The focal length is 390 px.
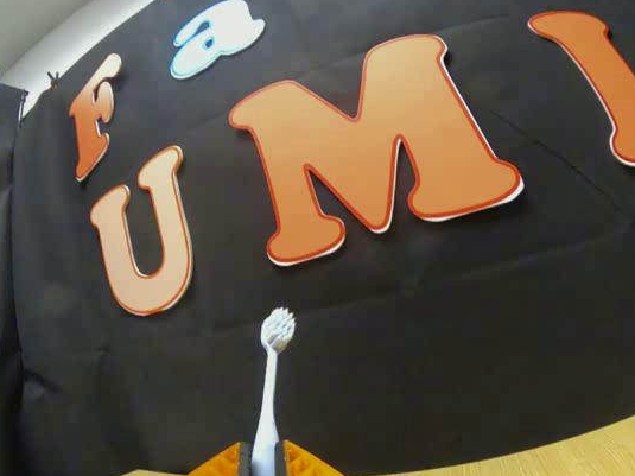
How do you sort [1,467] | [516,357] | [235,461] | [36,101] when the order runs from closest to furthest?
[235,461] < [516,357] < [1,467] < [36,101]

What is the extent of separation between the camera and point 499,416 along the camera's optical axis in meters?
0.400

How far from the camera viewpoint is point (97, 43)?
930 millimetres

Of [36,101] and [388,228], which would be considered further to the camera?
[36,101]

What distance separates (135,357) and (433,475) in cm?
59.3

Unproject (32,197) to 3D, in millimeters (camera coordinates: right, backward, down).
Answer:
(-790, -857, -160)

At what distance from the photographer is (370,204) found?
20.05 inches

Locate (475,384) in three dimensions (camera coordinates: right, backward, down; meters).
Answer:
(0.208, -0.422, 0.199)

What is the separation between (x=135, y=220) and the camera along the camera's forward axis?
714mm

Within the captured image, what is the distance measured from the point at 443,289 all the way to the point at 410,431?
221mm

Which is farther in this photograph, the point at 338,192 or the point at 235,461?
the point at 338,192

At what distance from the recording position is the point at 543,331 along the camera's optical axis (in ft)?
1.297

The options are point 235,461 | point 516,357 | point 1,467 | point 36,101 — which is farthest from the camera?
point 36,101

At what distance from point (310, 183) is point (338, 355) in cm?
27.8

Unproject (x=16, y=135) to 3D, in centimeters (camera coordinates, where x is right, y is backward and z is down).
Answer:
(-99.7, -96.2, -44.7)

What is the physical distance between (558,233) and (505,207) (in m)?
0.079

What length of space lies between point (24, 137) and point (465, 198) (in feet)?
4.215

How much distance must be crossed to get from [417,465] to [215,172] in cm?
61.1

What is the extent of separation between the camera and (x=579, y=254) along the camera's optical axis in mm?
384

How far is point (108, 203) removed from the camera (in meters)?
0.758

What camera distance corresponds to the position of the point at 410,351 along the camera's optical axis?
465mm

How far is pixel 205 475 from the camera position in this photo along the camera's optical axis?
9.6 cm
